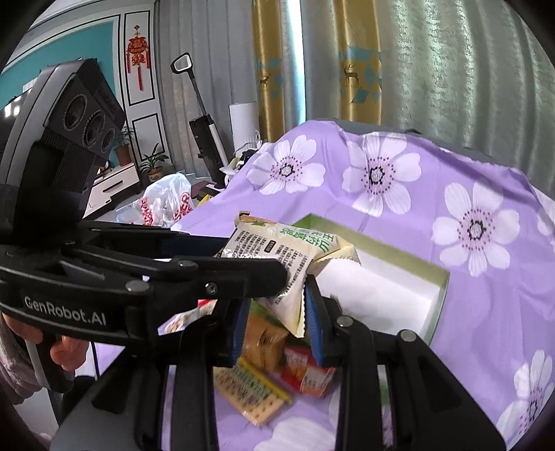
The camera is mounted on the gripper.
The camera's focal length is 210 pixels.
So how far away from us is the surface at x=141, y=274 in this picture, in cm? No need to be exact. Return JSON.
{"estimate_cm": 6}
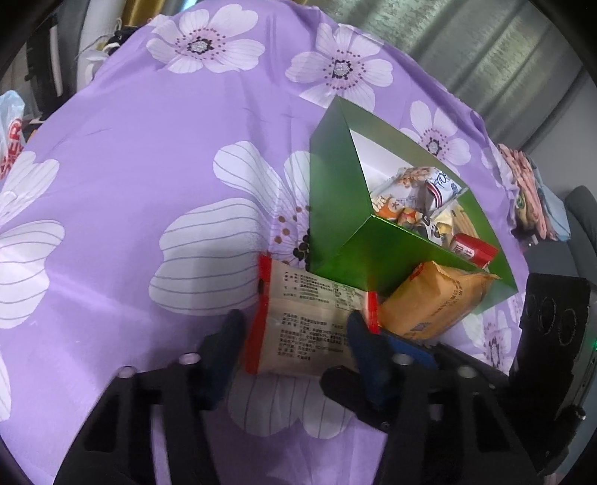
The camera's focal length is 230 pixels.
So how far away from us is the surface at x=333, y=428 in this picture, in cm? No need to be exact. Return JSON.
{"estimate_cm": 10}
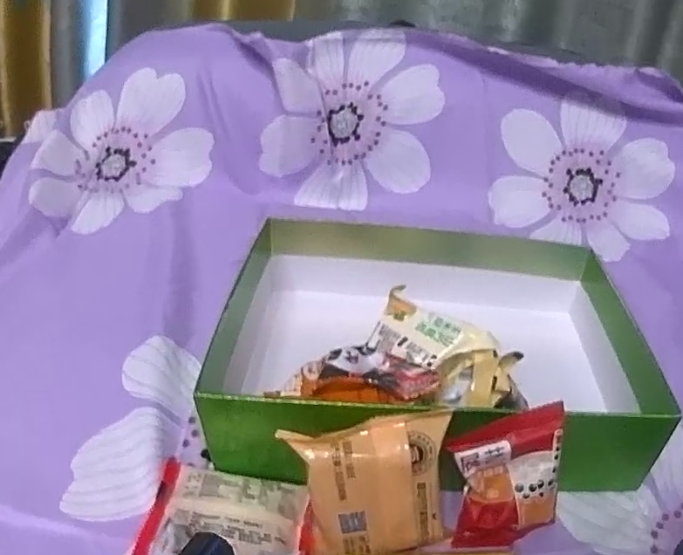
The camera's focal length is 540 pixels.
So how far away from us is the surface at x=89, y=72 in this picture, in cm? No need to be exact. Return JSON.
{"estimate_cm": 98}
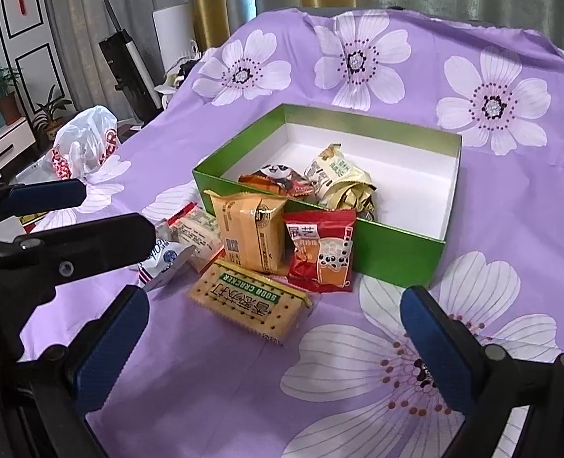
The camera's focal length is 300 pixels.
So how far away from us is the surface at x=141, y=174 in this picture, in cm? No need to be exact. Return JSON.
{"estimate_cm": 46}
